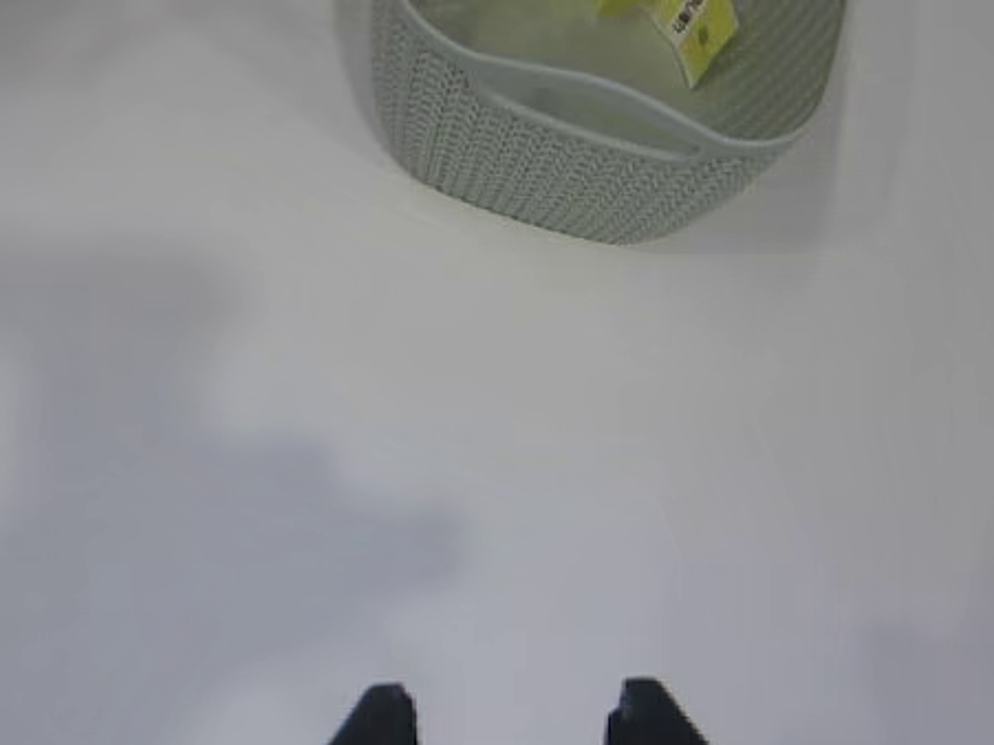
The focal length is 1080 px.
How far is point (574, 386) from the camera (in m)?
0.39
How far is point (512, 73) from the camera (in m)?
0.31
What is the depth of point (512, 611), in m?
0.36
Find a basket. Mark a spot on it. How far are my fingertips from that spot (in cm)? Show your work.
Where the fingertips would meet: at (508, 714), depth ~ 12.1 cm
Basket: at (593, 153), depth ~ 34.2 cm
Forward = object depth - fingertip depth = 34.2 - 12.1 = 22.1 cm
Right of the fingertips ~ 2.5 cm
Down from the fingertips ~ -13.1 cm
Straight-line distance = sqrt(forward**2 + right**2 + down**2) = sqrt(22.1**2 + 2.5**2 + (-13.1)**2) = 25.8 cm
